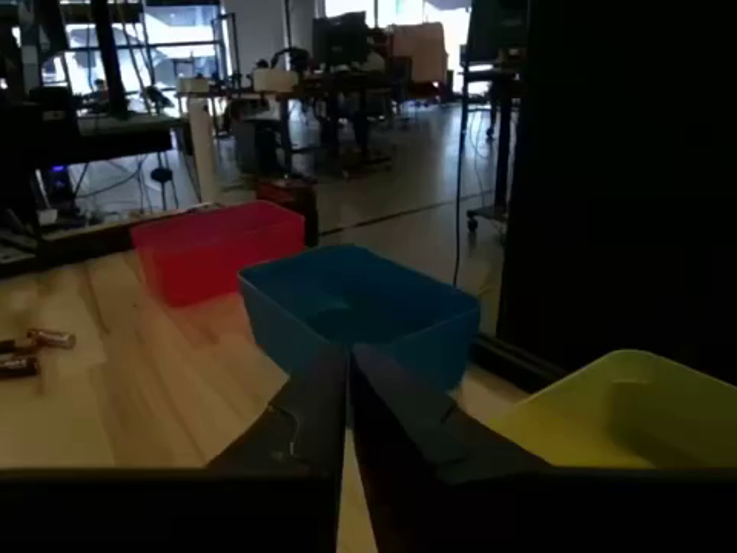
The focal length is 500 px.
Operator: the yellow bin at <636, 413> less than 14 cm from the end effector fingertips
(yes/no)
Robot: No
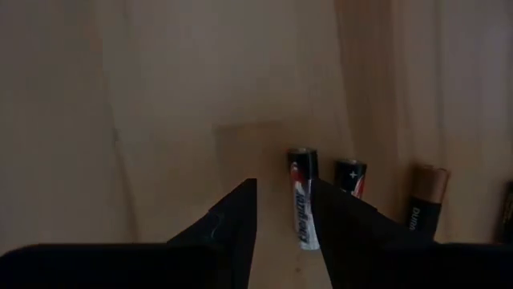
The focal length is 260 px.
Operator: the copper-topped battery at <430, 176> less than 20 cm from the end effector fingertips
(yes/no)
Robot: Yes
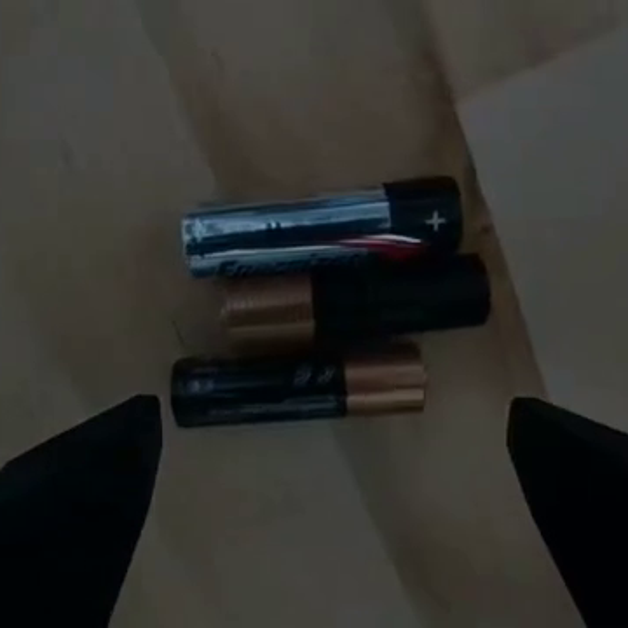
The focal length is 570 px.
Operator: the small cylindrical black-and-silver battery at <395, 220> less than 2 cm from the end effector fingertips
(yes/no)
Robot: No
